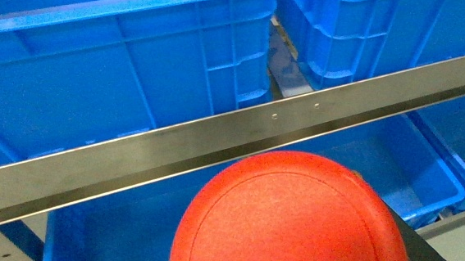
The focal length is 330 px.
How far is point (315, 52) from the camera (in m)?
0.403
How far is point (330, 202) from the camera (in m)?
0.065
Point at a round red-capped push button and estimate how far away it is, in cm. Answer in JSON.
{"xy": [288, 238], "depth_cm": 6.3}
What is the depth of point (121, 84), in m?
0.303
